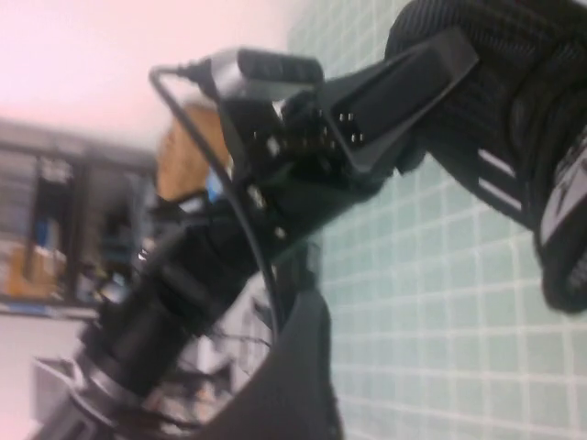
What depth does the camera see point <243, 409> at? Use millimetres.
47 mm
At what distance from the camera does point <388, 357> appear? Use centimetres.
84.0 cm
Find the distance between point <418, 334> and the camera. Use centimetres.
78.6 cm
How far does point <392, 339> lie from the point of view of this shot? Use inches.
32.9 in
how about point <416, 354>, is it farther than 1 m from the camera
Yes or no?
No
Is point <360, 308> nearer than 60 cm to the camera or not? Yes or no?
No
